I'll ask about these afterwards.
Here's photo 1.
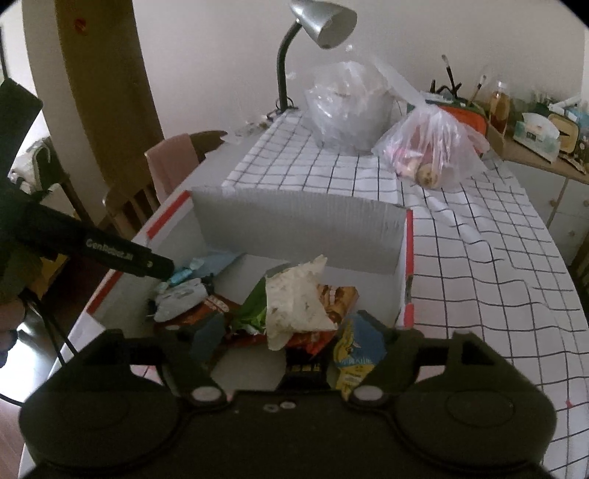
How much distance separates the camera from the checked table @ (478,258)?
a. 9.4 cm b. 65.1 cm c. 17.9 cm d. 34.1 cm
d. 34.1 cm
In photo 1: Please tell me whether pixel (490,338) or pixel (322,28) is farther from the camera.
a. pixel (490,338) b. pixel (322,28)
b. pixel (322,28)
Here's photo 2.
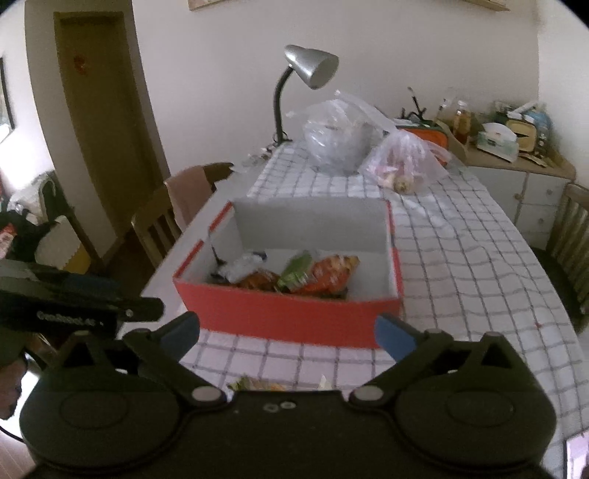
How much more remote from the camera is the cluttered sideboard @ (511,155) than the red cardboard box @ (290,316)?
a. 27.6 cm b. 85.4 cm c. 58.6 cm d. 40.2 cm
d. 40.2 cm
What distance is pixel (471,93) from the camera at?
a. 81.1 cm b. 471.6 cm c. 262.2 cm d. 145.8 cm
a. 81.1 cm
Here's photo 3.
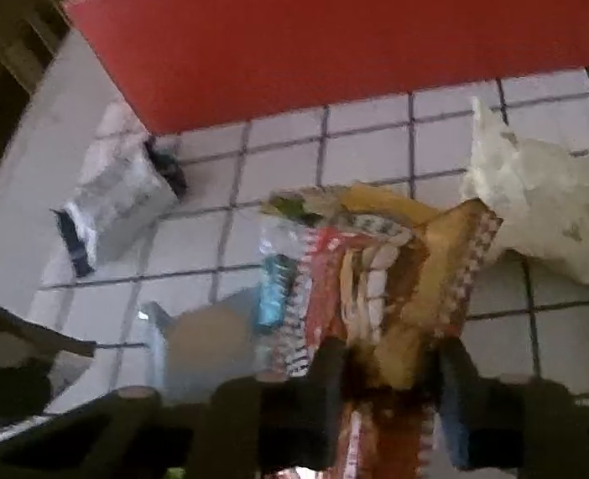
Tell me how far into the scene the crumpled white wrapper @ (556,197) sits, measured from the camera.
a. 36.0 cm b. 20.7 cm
b. 20.7 cm
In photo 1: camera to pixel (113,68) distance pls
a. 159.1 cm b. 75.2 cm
a. 159.1 cm
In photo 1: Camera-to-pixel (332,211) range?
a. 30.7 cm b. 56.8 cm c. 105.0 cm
a. 30.7 cm
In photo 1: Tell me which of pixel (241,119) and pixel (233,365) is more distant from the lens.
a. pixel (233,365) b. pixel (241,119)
b. pixel (241,119)
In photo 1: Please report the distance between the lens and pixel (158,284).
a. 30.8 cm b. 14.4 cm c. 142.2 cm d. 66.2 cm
a. 30.8 cm
